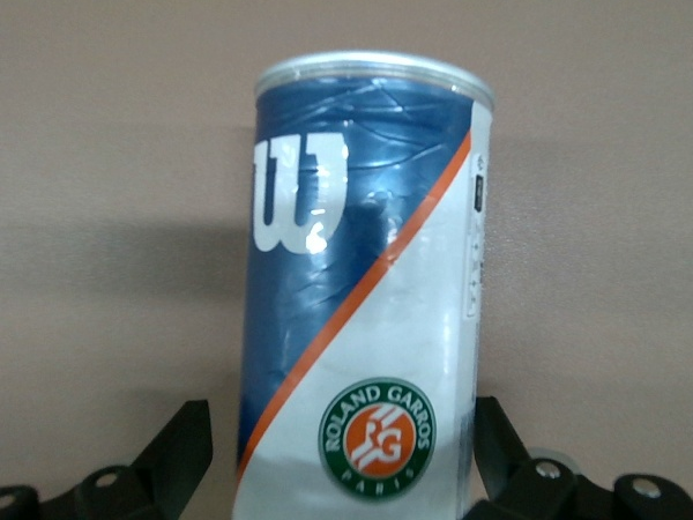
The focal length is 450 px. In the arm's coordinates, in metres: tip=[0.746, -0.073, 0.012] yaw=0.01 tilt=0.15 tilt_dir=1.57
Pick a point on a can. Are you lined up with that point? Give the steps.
Can: at (359, 290)
Where the gripper would land: (342, 407)
Gap right in the picture ≈ 0.008 m
Gap up in the picture ≈ 0.047 m
Picture right, in the arm's axes = (cos(yaw), sin(yaw)) = (cos(0.01), sin(0.01)) = (1.000, 0.010)
Picture up, in the arm's axes = (-sin(yaw), cos(yaw)) = (-0.010, 1.000)
Move = gap right × picture right + gap up × picture up = 0.008 × (1.000, 0.010) + 0.047 × (-0.010, 1.000) = (0.008, 0.047) m
New position = tip + move = (0.746, -0.073) + (0.008, 0.047) = (0.754, -0.026) m
Distance to move = √(0.008² + 0.047²) = 0.048 m
Lined up (within 0.02 m)? 0.048 ≥ 0.02, so no
